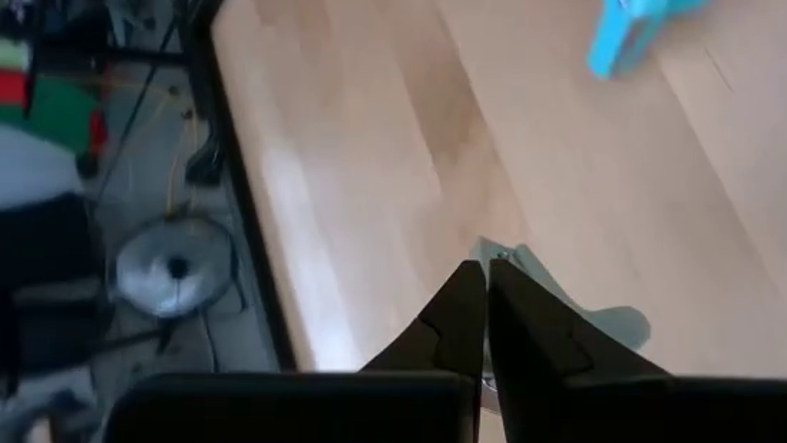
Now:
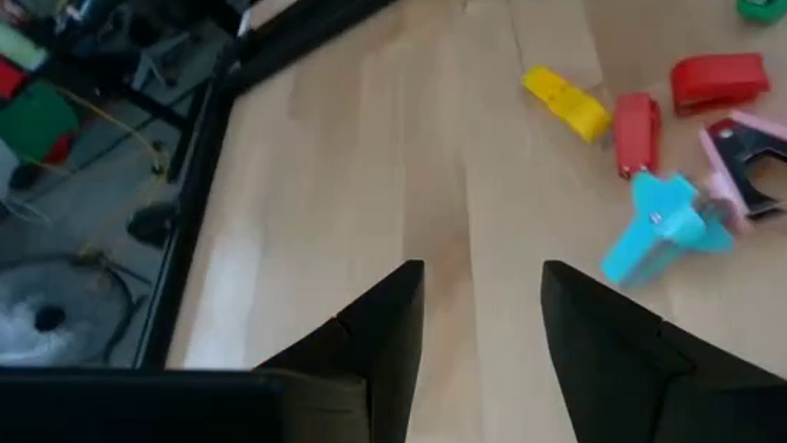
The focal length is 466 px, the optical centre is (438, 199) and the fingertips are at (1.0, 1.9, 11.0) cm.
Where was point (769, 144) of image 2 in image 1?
out of view
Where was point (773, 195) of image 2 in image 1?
out of view
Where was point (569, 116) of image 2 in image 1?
out of view
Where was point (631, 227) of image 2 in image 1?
[604, 16]
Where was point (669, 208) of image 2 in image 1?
out of view
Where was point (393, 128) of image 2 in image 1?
out of view
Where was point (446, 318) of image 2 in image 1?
[472, 161]
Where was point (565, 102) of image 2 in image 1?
out of view
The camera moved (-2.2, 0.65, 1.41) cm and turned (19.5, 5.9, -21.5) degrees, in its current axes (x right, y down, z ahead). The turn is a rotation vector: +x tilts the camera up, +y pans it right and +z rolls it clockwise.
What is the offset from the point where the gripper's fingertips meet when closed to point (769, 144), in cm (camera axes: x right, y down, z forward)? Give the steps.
Same point in image 1: out of view, so can't triangulate
Depth ≈ 19.1 cm
Right of the camera = (x - centre x) · depth / focal length = (769 - 438) · 19.1 / 466 = 13.6 cm
Down from the camera = (y - centre y) · depth / focal length = (144 - 199) · 19.1 / 466 = -2.3 cm
Offset = (right, down, depth) - fingertips = (13.6, -2.3, 19.1) - (1.0, 1.9, 11.0) = (12.6, -4.2, 8.1) cm
Between the fingers? no
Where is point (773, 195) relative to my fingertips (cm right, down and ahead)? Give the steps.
Same point in image 1: out of view, so can't triangulate
Depth ≈ 19.5 cm
Right of the camera ≈ 14.2 cm
Down from the camera ≈ -0.2 cm
Offset = (right, down, depth) - fingertips = (14.2, -0.2, 19.5) - (1.0, 1.9, 11.0) = (13.2, -2.1, 8.5) cm
Between the fingers? no
